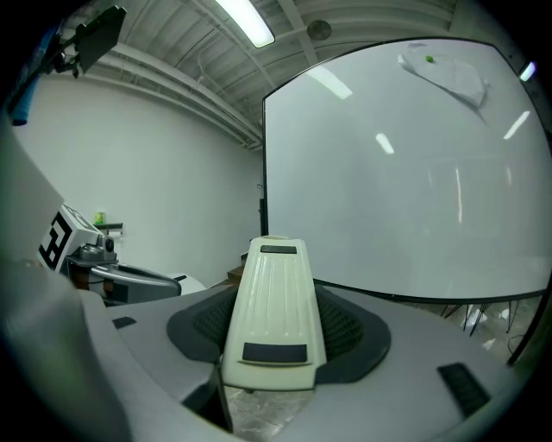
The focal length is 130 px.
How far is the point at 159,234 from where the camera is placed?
1.22 meters

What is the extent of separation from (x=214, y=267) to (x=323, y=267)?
197.6cm

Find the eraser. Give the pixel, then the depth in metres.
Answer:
(273,311), 0.070 metres

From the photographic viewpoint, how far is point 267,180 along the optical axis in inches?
22.86

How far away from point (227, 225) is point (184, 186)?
95.1cm

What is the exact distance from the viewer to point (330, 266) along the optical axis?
0.41 meters

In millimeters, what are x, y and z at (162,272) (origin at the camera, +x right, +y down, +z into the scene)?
(-1355, 614, 1207)

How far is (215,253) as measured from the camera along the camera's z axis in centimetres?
195.1

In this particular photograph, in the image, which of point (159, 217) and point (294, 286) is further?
point (159, 217)

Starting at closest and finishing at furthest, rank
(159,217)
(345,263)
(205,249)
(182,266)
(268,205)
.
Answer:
(345,263)
(268,205)
(159,217)
(182,266)
(205,249)

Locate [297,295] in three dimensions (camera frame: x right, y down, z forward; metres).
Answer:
(0.014, 0.049, 0.078)

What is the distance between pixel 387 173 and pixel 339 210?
177 mm

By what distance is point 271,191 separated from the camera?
1.874ft

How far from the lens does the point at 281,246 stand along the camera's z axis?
11.0 centimetres

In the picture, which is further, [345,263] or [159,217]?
[159,217]

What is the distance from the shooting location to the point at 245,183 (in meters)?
2.61

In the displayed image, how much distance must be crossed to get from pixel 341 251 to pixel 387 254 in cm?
13.8

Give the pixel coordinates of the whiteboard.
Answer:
(405, 180)

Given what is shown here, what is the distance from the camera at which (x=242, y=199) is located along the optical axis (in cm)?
254.9
